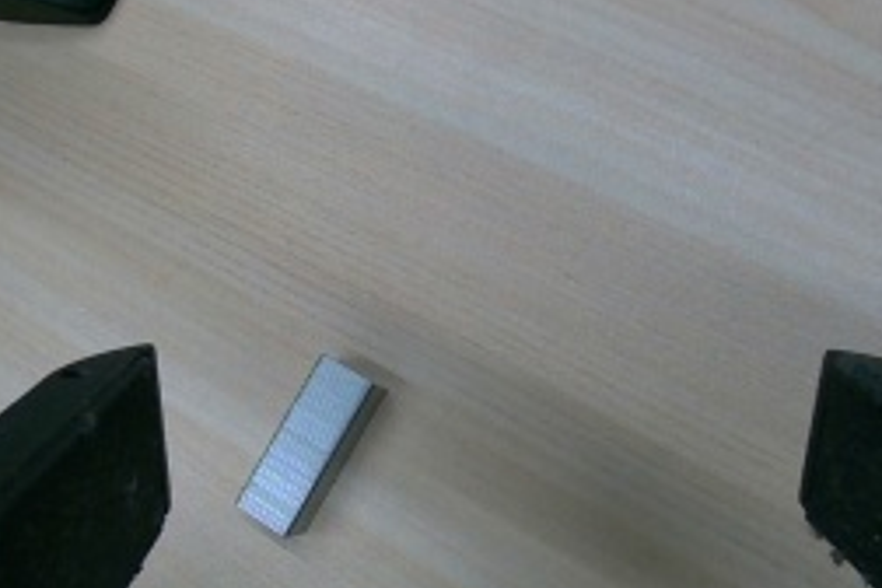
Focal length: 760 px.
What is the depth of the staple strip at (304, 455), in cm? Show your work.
Real size ~ 3.4 cm
Edge pixels: (263, 527), (353, 373)
Size in pixels = sqrt((353 - 263)**2 + (527 - 373)**2) = 178 px
Distance = focal length * real size / size in pixels = 760 * 3.4 / 178 = 14.5 cm
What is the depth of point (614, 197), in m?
0.151
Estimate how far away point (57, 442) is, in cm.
7.1
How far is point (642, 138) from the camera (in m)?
0.152
